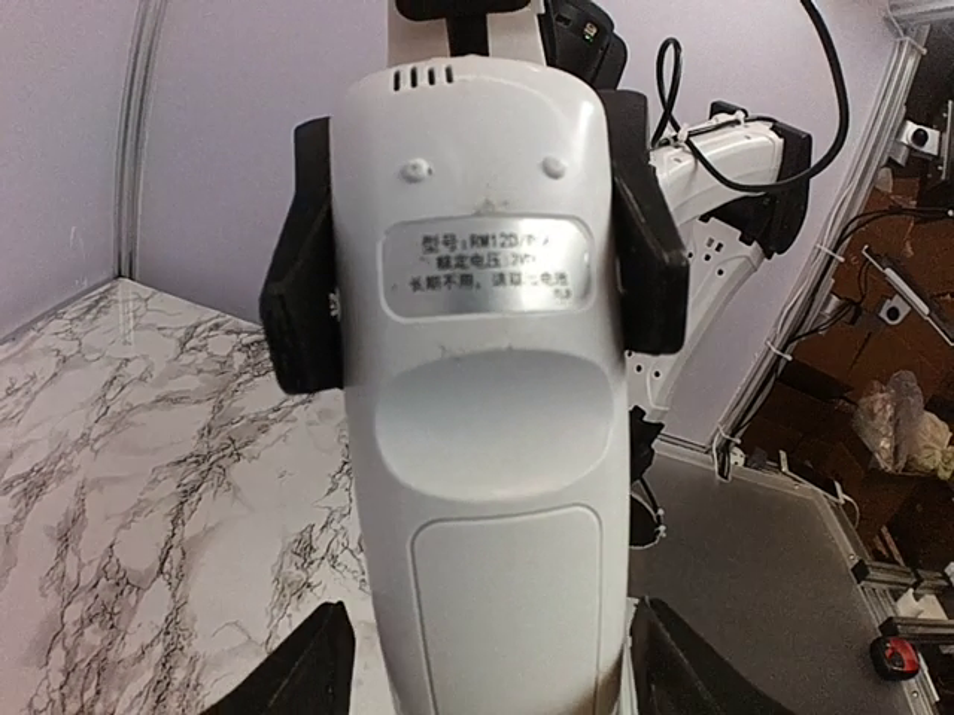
end effector tip to the silver label near (482, 264) distance: 0.072 meters
